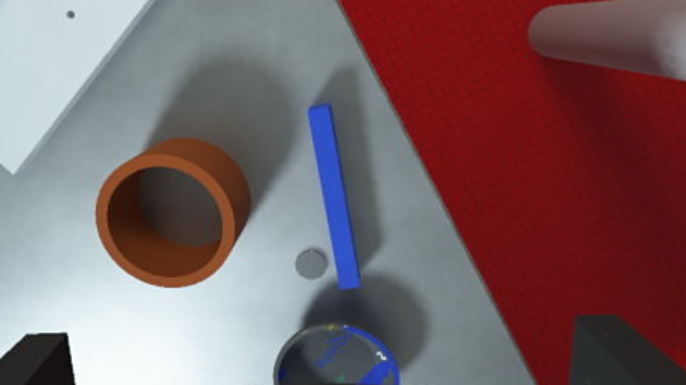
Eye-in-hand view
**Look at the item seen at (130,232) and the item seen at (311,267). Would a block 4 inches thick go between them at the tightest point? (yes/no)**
No.

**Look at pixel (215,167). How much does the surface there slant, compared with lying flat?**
90 degrees.

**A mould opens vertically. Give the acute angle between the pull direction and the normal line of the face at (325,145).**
1 degree.

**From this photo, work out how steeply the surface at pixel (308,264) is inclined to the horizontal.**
0 degrees.

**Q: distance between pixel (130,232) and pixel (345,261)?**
6 inches.

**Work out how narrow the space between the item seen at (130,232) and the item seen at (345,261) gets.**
2 inches.

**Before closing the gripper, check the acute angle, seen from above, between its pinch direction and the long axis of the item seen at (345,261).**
82 degrees.

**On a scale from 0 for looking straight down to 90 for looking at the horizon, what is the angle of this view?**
19 degrees.

